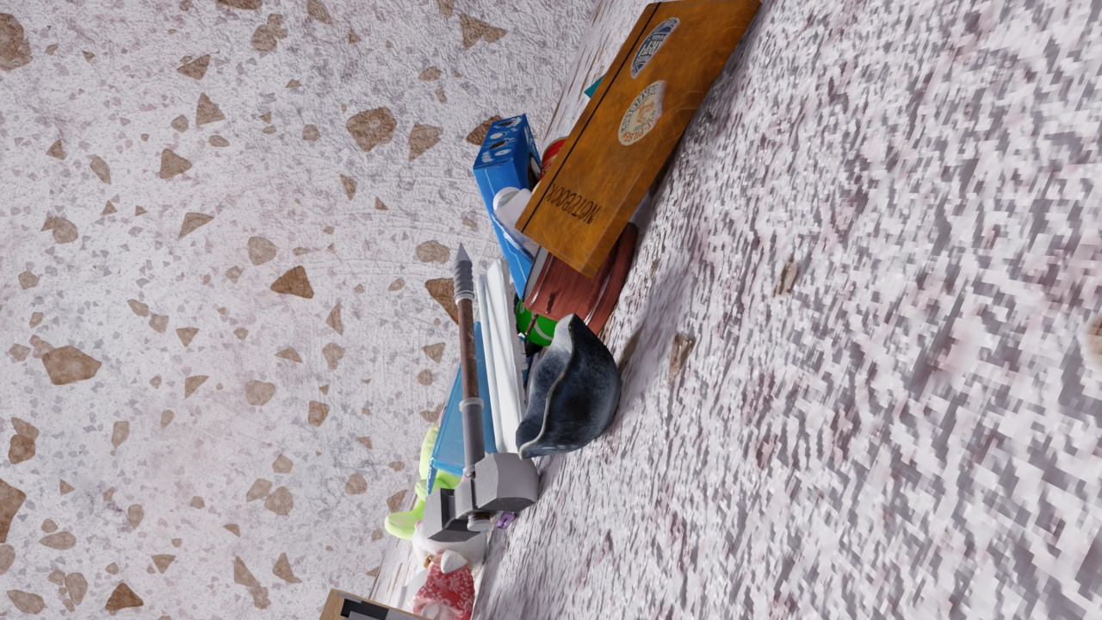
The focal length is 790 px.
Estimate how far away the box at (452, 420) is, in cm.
102.5
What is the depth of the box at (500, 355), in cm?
86.1
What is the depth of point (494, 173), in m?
1.044
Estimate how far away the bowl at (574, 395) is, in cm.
57.5
